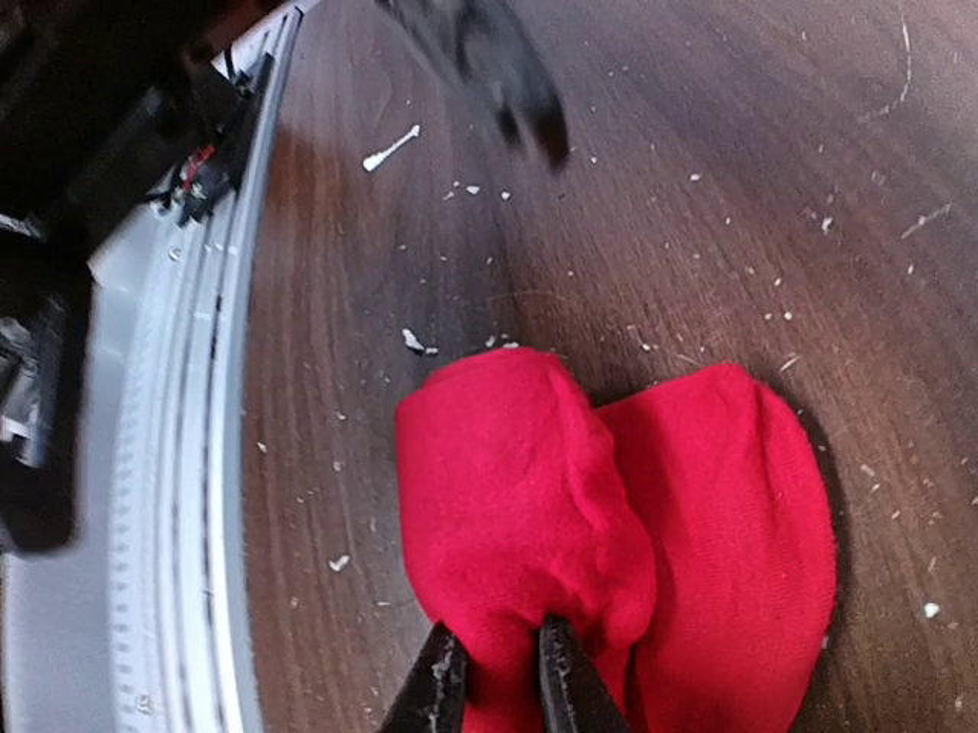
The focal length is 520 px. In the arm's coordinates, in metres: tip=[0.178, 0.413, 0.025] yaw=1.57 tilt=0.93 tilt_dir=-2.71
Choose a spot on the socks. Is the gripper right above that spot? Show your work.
Socks: pixel (520, 506)
Spot straight below the gripper: (550, 630)
Error right in the picture ≈ 0.011 m (as if seen from straight overhead; perspective puts the point's pixel left of the landing spot)
Error up in the picture ≈ 0.026 m
Picture right, in the arm's axes = (cos(yaw), sin(yaw)) = (cos(1.57), sin(1.57)) = (0.001, 1.000)
Picture up, in the arm's axes = (-sin(yaw), cos(yaw)) = (-1.000, 0.001)
Move = error right × picture right + error up × picture up = 0.011 × (0.001, 1.000) + 0.026 × (-1.000, 0.001) = (-0.026, 0.011) m
Goal = tip + move = (0.178, 0.413) + (-0.026, 0.011) = (0.152, 0.424) m
Length of the move = √((-0.026)² + 0.011²) = 0.028 m
Lined up (within 0.02 m)? 0.028 ≥ 0.02, so no
